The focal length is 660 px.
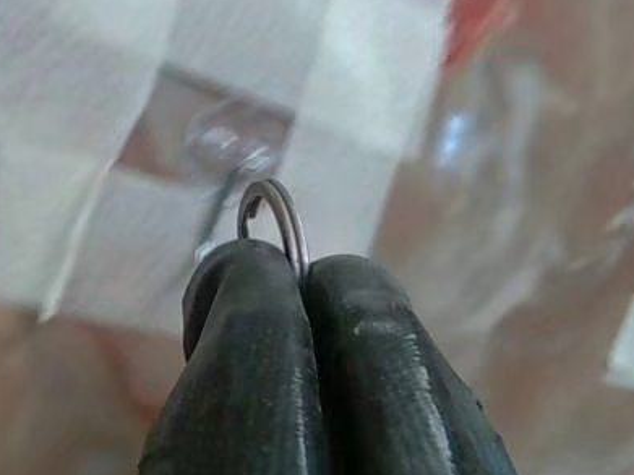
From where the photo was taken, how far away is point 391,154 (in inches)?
6.72

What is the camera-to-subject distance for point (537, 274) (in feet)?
0.716

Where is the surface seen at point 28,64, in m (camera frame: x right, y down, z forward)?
(-0.054, -0.033, 0.118)

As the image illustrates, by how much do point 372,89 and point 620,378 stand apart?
6.72 inches

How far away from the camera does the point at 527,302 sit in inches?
8.65

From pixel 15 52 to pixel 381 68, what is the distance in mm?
84

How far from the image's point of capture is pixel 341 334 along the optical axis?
0.236ft

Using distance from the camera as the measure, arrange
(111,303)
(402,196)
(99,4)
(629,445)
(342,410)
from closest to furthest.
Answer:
(342,410) → (99,4) → (111,303) → (402,196) → (629,445)

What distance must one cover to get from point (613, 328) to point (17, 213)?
0.212m

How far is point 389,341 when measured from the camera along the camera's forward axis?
2.73 inches

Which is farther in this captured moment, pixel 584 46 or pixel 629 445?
pixel 629 445

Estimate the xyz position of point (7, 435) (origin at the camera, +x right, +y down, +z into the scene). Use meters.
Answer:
(-0.069, 0.044, 0.139)

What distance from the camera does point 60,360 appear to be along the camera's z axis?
0.460 feet

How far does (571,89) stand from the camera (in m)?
0.200

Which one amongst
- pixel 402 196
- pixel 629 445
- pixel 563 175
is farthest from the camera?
pixel 629 445

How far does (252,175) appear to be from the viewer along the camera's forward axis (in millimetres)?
151

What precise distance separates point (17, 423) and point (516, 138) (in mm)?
151

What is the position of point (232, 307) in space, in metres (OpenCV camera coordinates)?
(-0.009, 0.008, 0.071)

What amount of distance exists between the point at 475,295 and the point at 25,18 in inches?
5.79

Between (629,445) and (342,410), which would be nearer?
(342,410)

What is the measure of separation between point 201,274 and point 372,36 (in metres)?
0.085

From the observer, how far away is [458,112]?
17.8cm

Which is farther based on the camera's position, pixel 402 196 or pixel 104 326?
pixel 402 196
